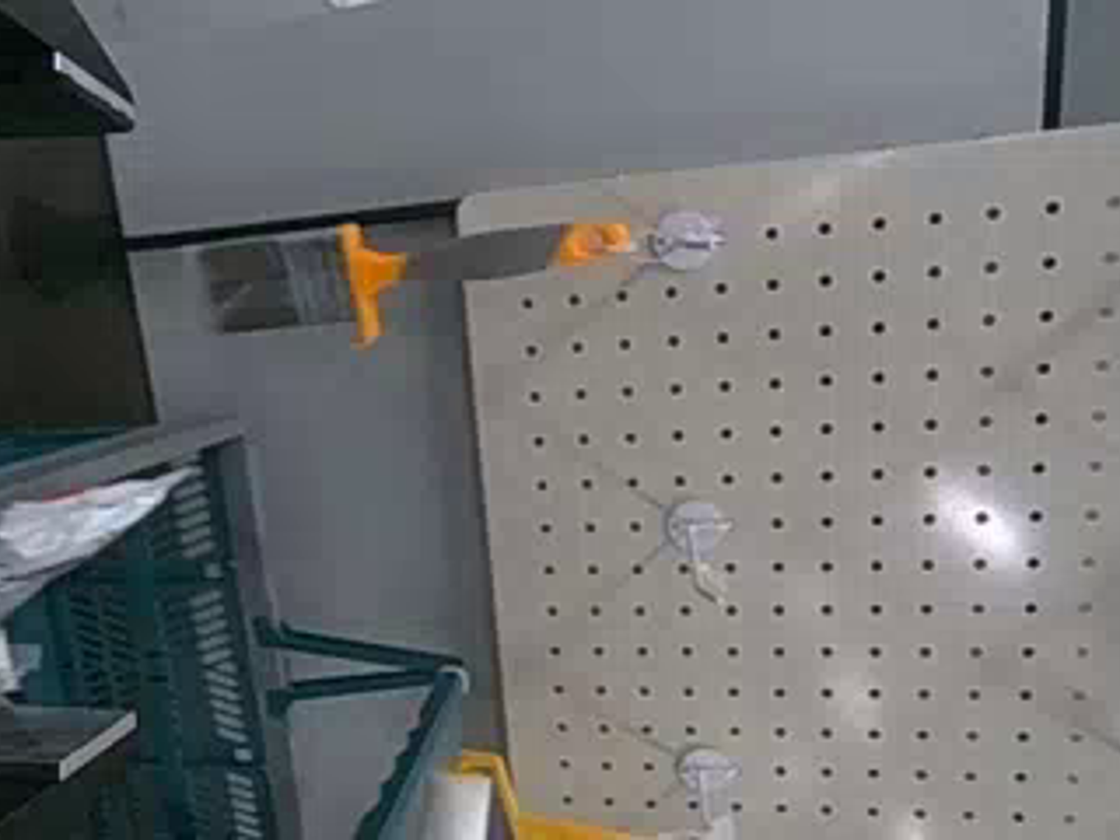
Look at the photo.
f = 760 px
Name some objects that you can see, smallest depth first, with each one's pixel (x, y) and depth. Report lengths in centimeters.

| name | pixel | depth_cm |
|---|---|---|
| yellow plastic object | [582, 243] | 36.6 |
| yellow plastic object | [369, 271] | 39.1 |
| orange handled brush | [309, 278] | 39.3 |
| white pegboard hook | [684, 239] | 43.9 |
| white pegboard hook | [694, 526] | 47.1 |
| white pegboard hook | [705, 771] | 50.6 |

